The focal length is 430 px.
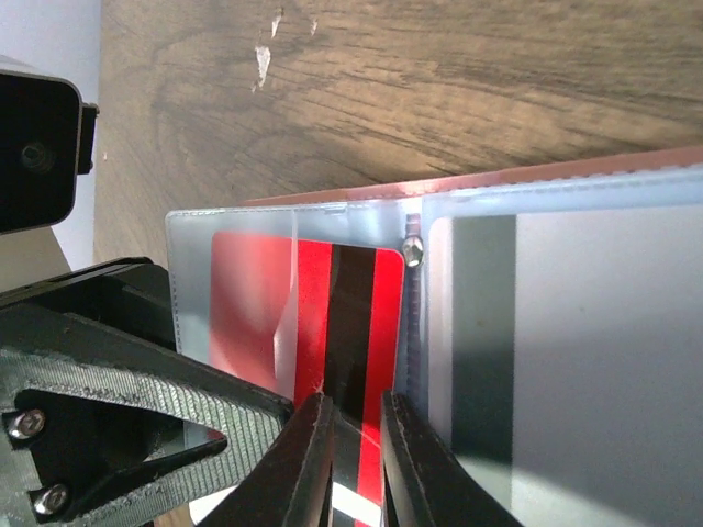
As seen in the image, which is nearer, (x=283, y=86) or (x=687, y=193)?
(x=687, y=193)

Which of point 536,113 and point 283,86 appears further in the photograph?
point 283,86

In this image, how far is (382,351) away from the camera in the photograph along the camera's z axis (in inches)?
3.51

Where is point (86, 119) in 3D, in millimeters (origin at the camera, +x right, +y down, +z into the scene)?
(-82, -45, 133)

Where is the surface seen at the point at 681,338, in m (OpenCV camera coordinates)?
(0.042, 0.010, 0.054)

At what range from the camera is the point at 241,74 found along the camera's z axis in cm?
16.5

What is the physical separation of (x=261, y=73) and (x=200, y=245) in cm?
7.0

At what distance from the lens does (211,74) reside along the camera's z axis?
18.9 cm

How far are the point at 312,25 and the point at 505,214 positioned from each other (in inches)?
3.63

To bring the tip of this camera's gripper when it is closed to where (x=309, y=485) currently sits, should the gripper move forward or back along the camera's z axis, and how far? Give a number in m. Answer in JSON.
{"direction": "back", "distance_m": 0.031}

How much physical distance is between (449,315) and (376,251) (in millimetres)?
21

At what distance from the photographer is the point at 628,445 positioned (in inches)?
2.30

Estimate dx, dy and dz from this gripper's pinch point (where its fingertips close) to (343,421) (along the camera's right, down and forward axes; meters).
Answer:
(-0.003, 0.001, 0.001)

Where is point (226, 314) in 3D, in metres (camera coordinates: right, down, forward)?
(-0.034, 0.014, 0.119)

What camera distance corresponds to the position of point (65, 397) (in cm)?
10.7

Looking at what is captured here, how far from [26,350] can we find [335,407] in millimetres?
69

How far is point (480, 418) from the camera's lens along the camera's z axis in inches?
2.90

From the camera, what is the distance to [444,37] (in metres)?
0.09

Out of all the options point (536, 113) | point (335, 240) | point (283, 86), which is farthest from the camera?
point (283, 86)

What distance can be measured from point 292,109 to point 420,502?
4.63 inches

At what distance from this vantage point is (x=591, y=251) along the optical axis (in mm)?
60

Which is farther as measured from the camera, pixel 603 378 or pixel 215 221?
pixel 215 221

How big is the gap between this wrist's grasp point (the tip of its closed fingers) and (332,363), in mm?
13

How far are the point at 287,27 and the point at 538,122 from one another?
0.10 m

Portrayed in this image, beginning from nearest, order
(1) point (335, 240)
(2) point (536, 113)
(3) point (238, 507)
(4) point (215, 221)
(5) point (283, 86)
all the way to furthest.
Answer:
1. (3) point (238, 507)
2. (2) point (536, 113)
3. (1) point (335, 240)
4. (4) point (215, 221)
5. (5) point (283, 86)

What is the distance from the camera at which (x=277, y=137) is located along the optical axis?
5.71 inches

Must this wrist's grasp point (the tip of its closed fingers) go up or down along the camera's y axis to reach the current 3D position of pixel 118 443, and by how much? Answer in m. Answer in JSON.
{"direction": "down", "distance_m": 0.020}
